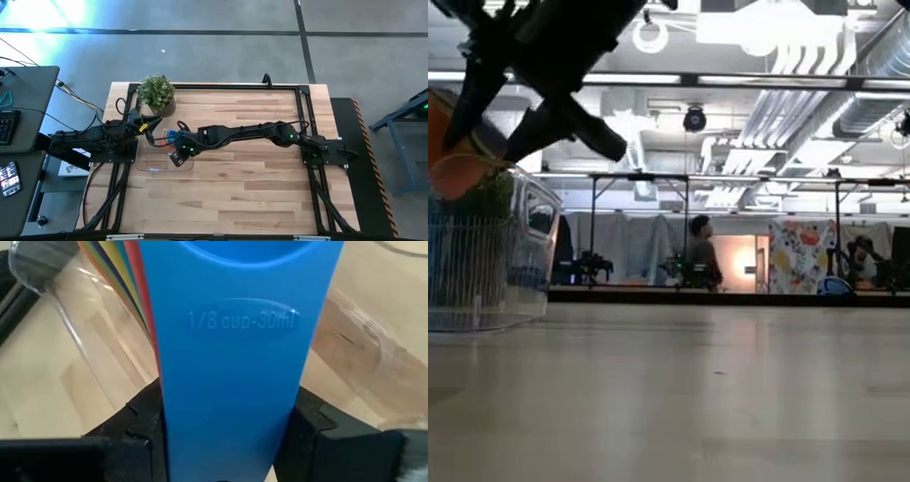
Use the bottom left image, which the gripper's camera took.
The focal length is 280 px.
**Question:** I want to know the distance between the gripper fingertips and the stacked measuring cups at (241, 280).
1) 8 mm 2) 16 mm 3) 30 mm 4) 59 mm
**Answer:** 4)

